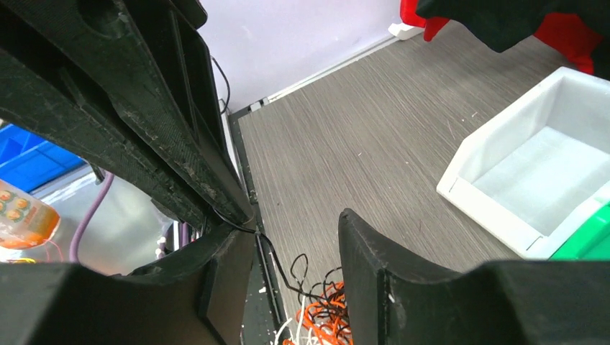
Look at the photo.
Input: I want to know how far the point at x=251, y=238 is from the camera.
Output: 5.3 inches.
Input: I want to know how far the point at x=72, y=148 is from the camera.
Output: 3.3 inches.
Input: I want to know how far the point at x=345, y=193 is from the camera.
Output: 16.9 inches.
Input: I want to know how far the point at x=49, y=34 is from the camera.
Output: 2.6 inches.
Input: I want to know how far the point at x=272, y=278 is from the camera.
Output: 15.4 inches.
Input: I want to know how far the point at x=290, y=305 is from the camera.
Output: 14.3 inches.
